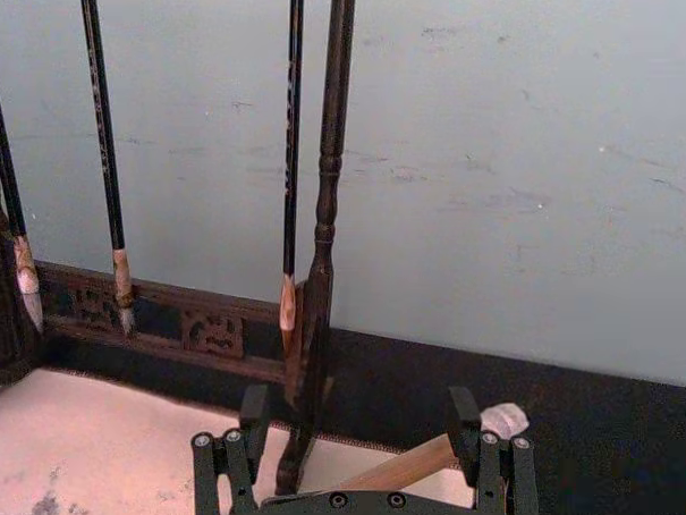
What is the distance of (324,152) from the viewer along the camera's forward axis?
0.247 meters

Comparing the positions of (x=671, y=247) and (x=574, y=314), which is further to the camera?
(x=574, y=314)

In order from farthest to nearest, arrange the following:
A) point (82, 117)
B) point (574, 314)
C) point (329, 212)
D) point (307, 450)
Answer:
point (82, 117) > point (574, 314) > point (307, 450) > point (329, 212)

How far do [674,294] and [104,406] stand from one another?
1.596 feet

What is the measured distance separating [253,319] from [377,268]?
179 millimetres

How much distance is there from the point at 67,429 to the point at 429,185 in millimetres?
349

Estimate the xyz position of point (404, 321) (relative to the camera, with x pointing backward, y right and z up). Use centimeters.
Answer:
(-46.2, 6.3, -6.6)

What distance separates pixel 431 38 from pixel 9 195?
0.332 metres

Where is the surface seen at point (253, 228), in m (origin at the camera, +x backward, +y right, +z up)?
(-0.460, -0.092, 0.030)

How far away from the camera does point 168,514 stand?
26.6 centimetres

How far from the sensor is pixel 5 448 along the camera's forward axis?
0.999 feet

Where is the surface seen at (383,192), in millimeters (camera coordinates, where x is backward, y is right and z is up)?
(-416, 38, 61)

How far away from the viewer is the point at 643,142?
35.5 cm

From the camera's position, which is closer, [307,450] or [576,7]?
[307,450]

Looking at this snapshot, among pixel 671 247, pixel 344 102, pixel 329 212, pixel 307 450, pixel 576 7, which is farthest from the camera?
pixel 671 247

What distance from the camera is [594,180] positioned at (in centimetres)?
37.3

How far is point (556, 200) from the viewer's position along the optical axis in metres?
0.385

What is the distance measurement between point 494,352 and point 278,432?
0.781ft

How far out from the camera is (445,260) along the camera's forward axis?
427 millimetres

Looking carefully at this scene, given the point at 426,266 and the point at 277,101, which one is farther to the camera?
the point at 426,266

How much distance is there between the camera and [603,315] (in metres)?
0.413

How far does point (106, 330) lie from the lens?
0.331 meters

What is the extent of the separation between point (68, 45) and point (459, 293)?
0.452 m
